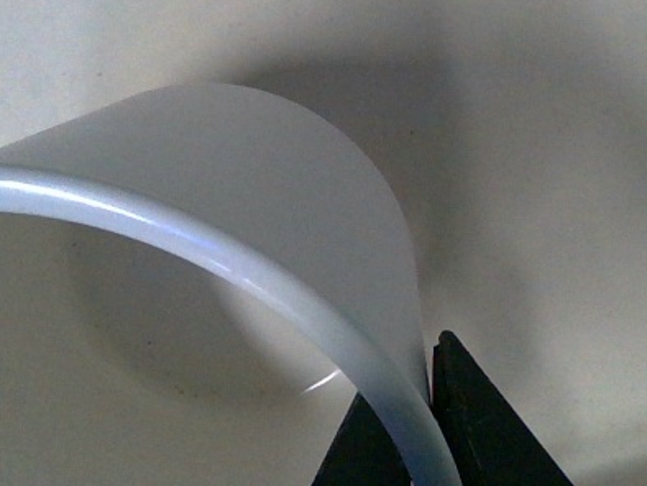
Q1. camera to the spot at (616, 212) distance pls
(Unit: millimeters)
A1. About 158 millimeters.

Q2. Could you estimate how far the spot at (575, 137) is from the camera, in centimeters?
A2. 15.6 centimeters, roughly.

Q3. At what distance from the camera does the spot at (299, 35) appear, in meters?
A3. The depth is 0.153 meters.

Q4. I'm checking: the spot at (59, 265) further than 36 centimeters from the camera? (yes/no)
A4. No.

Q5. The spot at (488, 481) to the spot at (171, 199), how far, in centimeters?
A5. Roughly 4.4 centimeters.

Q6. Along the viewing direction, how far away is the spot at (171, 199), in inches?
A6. Estimated at 2.6 inches.

